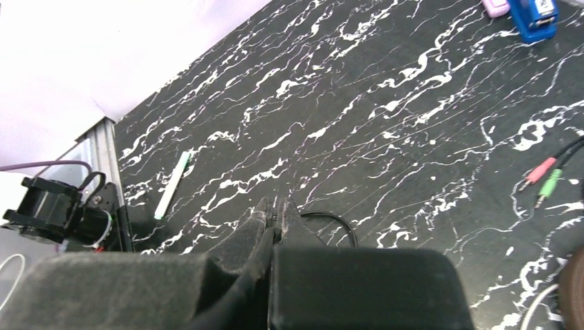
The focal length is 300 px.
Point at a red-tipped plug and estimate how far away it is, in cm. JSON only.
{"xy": [542, 168], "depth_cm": 30.2}
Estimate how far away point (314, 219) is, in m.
0.38
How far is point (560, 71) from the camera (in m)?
0.35
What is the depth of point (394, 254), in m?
0.03
